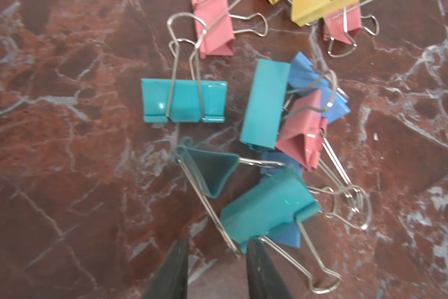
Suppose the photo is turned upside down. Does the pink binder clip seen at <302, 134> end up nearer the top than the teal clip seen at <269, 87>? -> yes
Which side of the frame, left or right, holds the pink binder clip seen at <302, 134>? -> right
